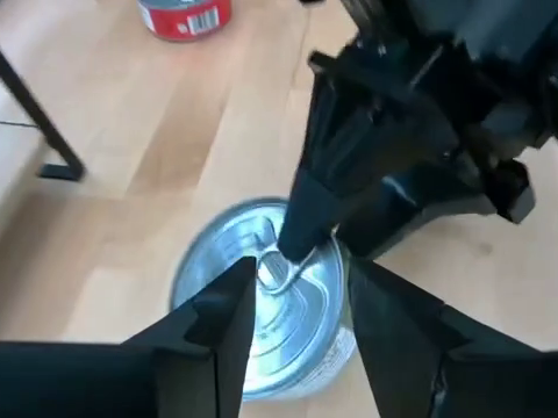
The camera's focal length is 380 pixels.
Is the red-labelled can right of the gripper or left of it?
Options: right | left
left
In gripper-forward terms, how far away is the silver lid at 299,314 from the tips?
Options: 2.1 centimetres | 3.2 centimetres
3.2 centimetres
In the gripper's own coordinates, how far up or down is the silver lid at 299,314 from its approach axis?
Options: up by 3.5 centimetres | down by 3.5 centimetres
down by 3.5 centimetres
